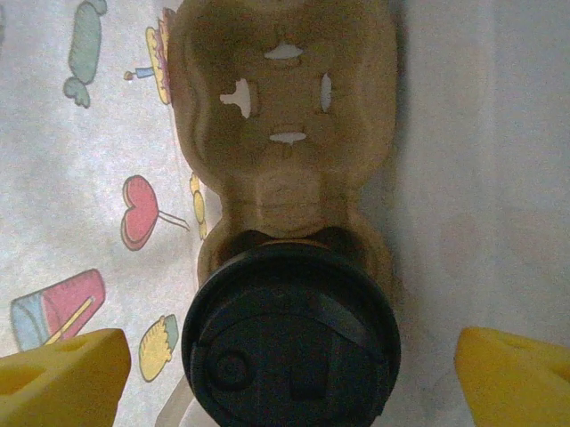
**Question:** distance from camera to the lidded cup @ <289, 334> (inches)?
**Answer:** ~4.9 inches

**Question:** Give me the depth of pixel <485, 365>. In inches, please.
**Answer:** ~3.2 inches

**Question:** Estimate the camera's range to the carrier @ <285, 116>. In inches, please.
**Answer:** ~7.6 inches

